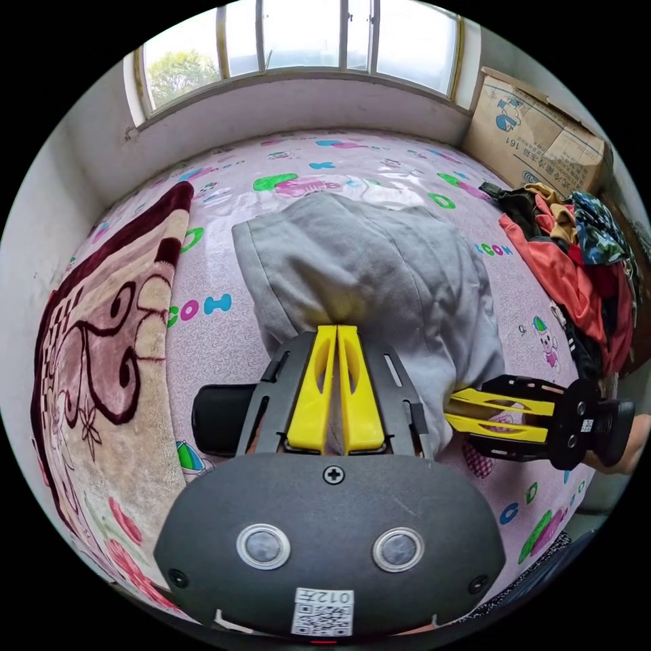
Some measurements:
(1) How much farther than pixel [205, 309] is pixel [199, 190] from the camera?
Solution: 0.178 m
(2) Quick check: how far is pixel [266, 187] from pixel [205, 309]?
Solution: 0.359 m
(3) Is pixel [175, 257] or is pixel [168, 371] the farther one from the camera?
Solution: Pixel [175, 257]
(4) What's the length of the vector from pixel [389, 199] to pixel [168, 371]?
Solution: 0.529 m
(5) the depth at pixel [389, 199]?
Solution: 0.360 m
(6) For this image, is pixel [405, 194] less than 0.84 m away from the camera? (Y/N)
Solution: Y
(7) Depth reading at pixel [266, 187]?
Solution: 0.382 m
